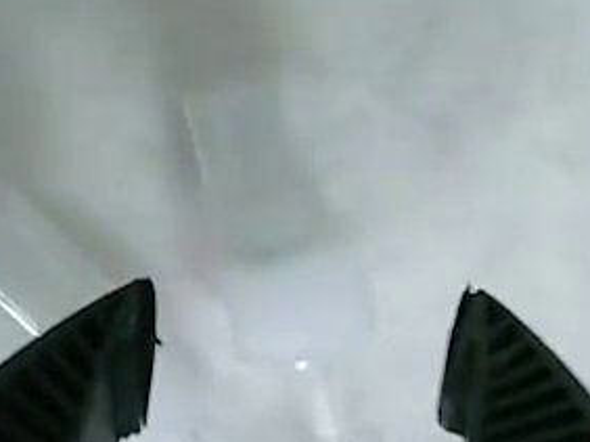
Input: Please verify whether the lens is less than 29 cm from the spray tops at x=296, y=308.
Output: yes
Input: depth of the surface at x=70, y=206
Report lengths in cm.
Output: Maybe 15.1 cm.
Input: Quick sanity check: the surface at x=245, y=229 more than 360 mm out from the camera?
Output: no
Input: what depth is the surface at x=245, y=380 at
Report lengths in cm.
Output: Estimated at 16.9 cm.
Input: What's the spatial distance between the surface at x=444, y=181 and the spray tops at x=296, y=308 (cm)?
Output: Approximately 3.6 cm.
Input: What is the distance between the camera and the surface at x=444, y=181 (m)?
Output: It's about 0.174 m away.
